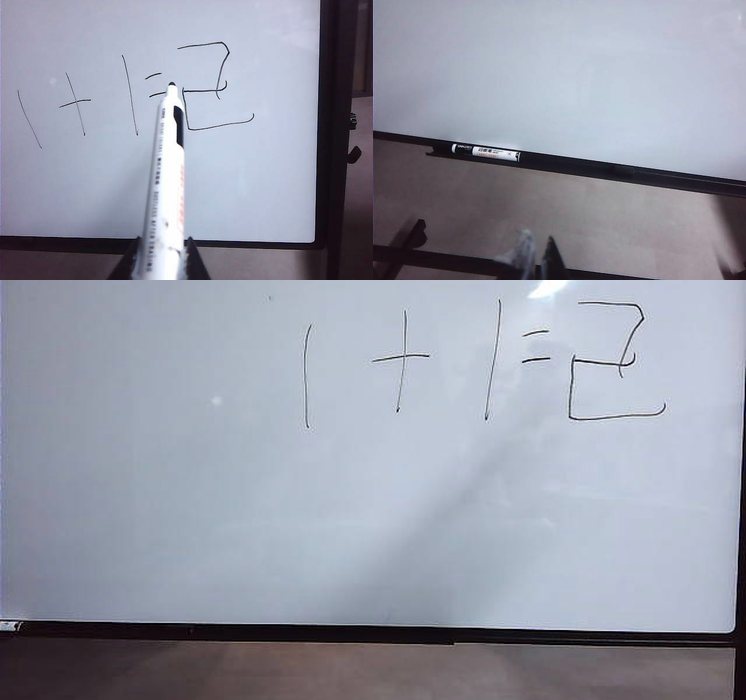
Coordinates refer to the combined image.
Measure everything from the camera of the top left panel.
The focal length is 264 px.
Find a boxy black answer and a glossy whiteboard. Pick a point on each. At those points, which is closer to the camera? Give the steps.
Boxy black answer: at (204, 91), depth ≈ 38.7 cm
Glossy whiteboard: at (262, 187), depth ≈ 44.2 cm
Compare the depths: 38.7 < 44.2
Closer: boxy black answer
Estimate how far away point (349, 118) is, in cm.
35.1
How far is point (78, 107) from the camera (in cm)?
43.6
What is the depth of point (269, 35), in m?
0.342
